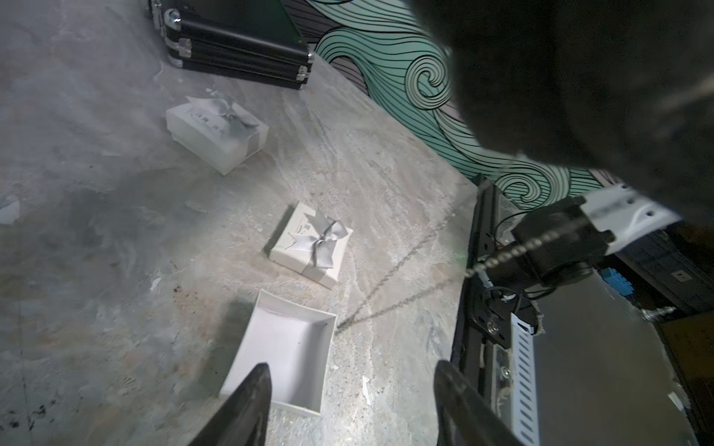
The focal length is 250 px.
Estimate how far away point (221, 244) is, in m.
0.248
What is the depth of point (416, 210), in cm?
41.8
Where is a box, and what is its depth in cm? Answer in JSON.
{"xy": [288, 332], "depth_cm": 23.0}
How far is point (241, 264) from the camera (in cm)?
24.6
